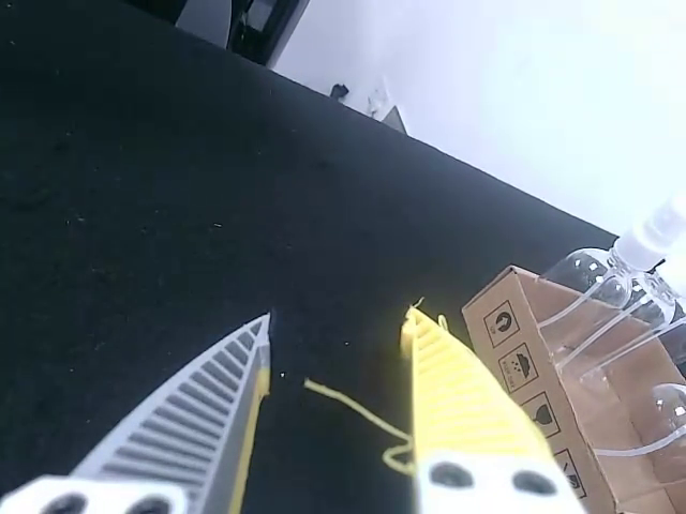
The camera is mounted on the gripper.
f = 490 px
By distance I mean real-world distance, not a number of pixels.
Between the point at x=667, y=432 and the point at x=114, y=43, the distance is 464 millimetres.
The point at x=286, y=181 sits 330 millimetres from the camera.
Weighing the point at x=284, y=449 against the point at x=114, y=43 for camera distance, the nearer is the point at x=284, y=449.
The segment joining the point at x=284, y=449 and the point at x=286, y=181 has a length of 179 millimetres.
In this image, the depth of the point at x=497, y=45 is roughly 1120 millimetres.
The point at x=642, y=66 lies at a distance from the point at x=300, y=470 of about 879 millimetres.
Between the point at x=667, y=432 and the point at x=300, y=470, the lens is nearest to the point at x=300, y=470.
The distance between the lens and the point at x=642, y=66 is 794 millimetres.
